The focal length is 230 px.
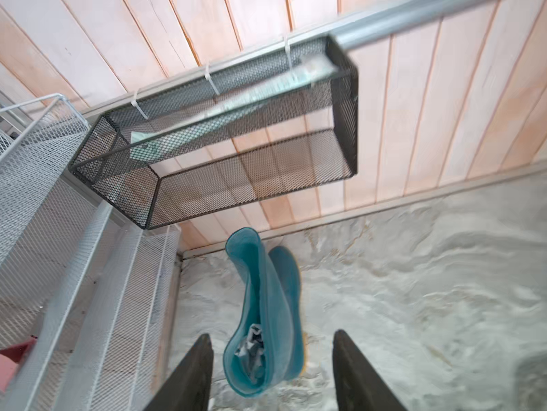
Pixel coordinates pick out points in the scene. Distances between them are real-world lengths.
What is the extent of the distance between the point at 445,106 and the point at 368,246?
28.2 centimetres

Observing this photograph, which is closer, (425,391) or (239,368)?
(239,368)

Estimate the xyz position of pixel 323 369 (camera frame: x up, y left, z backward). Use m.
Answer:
(-0.270, -0.087, -0.399)

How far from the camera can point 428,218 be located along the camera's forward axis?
504 mm

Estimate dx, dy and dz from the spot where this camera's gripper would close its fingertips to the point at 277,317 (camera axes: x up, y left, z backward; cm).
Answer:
(-5.7, -0.4, -14.4)

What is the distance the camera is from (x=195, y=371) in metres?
0.072

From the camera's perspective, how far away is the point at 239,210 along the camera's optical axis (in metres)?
0.537

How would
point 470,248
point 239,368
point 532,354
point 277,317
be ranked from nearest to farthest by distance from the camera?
point 239,368 < point 277,317 < point 532,354 < point 470,248

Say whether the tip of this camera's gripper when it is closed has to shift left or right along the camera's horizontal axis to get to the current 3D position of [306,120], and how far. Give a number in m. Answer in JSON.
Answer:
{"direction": "right", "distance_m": 0.056}

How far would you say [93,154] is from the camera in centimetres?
28.6

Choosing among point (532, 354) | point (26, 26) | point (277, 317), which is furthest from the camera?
point (532, 354)

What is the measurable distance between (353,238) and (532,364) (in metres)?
0.313

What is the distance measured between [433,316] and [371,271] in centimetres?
11.9

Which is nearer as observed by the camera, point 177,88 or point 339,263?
point 177,88

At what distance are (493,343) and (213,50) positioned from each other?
0.587 m

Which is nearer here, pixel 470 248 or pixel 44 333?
pixel 44 333

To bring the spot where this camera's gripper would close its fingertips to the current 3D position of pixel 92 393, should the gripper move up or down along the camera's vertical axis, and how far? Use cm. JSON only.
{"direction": "down", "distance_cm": 14.5}

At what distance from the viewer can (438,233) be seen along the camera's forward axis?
1.574 feet

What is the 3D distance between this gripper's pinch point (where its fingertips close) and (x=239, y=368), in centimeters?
13.6

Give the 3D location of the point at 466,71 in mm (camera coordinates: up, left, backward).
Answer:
(199, -308, -371)

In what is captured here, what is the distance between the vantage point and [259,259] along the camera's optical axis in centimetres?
24.6

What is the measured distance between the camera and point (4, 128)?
0.298 meters

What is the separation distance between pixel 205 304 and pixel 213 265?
0.091m

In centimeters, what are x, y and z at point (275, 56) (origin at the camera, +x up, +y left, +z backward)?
(17.3, -0.2, -28.9)

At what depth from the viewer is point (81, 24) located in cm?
27.4

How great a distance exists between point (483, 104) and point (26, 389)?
28.42 inches

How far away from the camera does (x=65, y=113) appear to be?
0.290m
